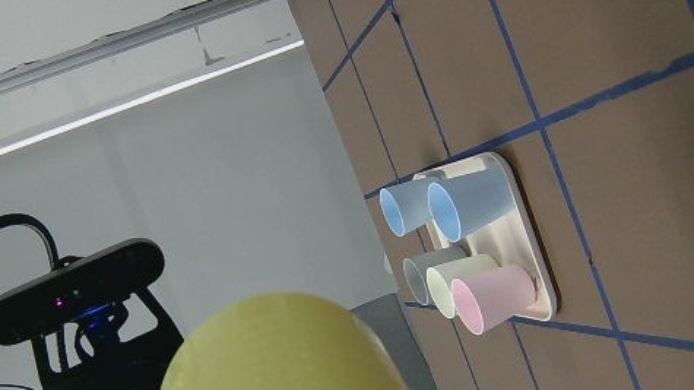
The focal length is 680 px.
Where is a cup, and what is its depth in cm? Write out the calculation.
Position in the image: (493, 297)
Opposite edges: (457, 311), (533, 280)
Size in the image = √((533 - 457)² + (311 - 280)²) = 82 px
True size ≈ 10.3 cm
Depth = focal length × true size / size in the image = 680 × 10.3 / 82 = 85.4 cm
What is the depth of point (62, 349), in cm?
31.9
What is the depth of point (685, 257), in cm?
57.7
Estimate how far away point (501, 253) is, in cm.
89.2
